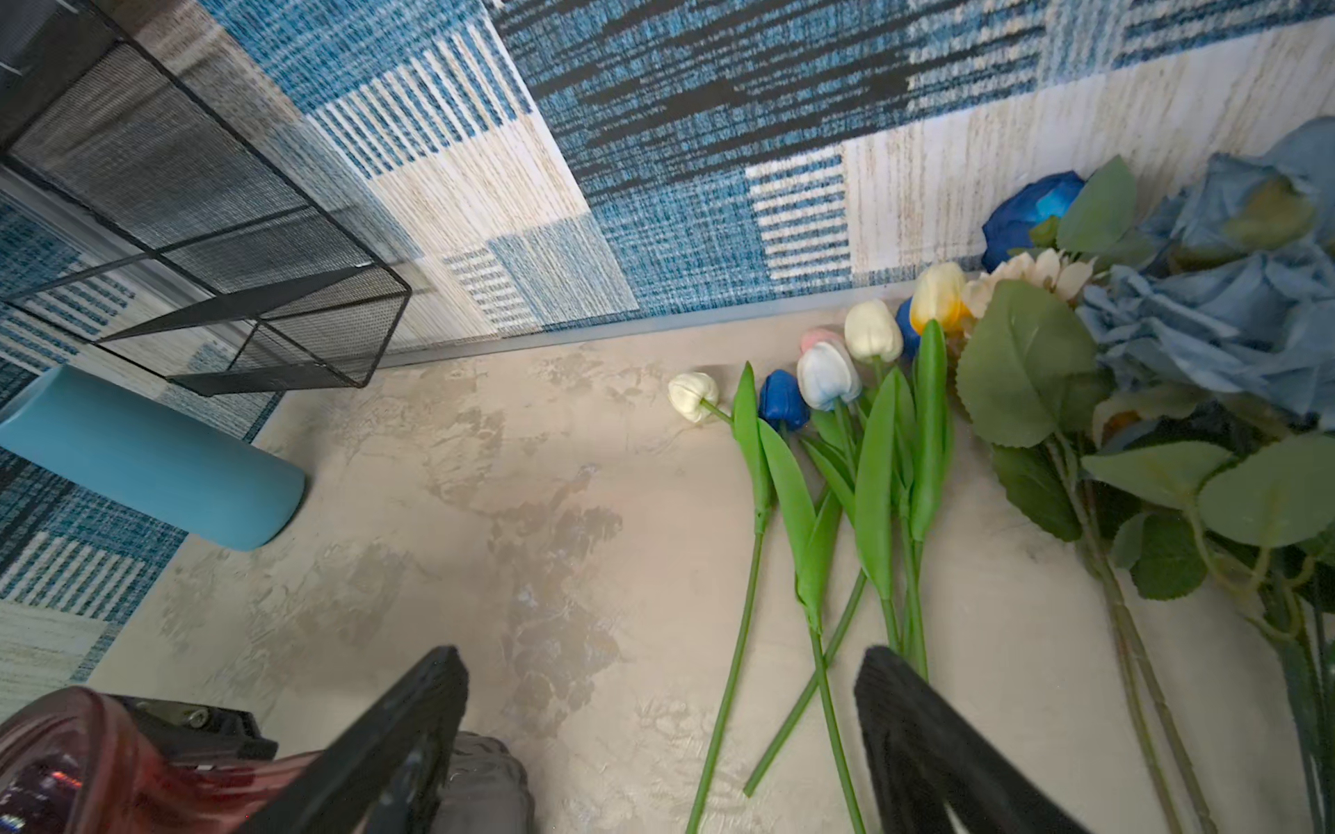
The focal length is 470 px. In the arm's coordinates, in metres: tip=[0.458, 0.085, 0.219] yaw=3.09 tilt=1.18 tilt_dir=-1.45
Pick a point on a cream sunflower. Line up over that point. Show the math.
Cream sunflower: at (1033, 275)
Going straight down, the gripper lands at: (807, 760)
Offset right in the image: about 0.169 m
Offset up in the image: about 0.189 m
Image right, in the arm's axes = (cos(yaw), sin(yaw)) = (cos(3.09), sin(3.09)) = (-0.999, 0.052)
Image up, in the arm's axes = (-sin(yaw), cos(yaw)) = (-0.052, -0.999)
Move = offset right * image right + offset up * image up = 0.169 * (-0.999, 0.052) + 0.189 * (-0.052, -0.999) = (-0.179, -0.180) m
New position = tip + move = (0.458, 0.085) + (-0.179, -0.180) = (0.279, -0.095) m
Length of the move = sqrt((-0.179)^2 + (-0.180)^2) = 0.254 m
Lined up before the move (within 0.02 m)? 0.254 >= 0.02, so no
